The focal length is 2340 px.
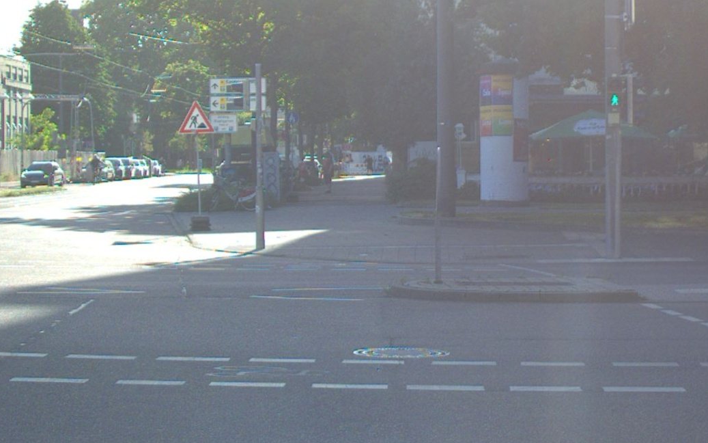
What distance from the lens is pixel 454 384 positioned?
54.4ft

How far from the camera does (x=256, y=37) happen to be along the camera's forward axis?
77870 millimetres

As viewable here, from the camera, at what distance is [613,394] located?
52.5 feet

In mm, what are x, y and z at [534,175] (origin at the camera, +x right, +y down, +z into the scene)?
(5107, -1287, 66046)

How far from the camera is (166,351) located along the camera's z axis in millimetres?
18660

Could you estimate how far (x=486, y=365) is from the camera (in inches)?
707

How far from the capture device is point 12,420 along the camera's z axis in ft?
46.1

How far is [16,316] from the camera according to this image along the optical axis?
864 inches

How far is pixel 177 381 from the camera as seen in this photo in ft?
54.0

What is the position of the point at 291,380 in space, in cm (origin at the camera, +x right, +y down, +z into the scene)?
(-45, 112, 1672)

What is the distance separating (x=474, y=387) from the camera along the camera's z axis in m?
16.4
